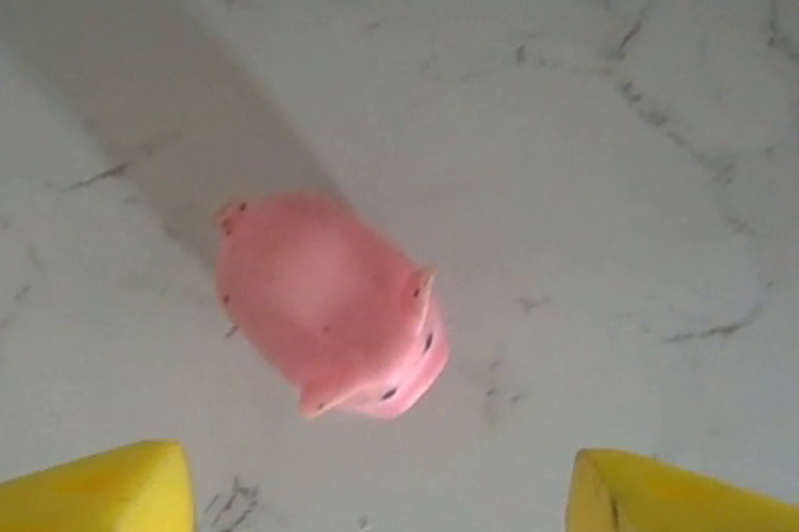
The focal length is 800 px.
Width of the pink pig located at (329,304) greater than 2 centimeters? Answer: Yes.
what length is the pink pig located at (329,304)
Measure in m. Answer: 0.048 meters.
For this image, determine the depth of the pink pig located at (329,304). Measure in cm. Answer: 13.8 centimeters.
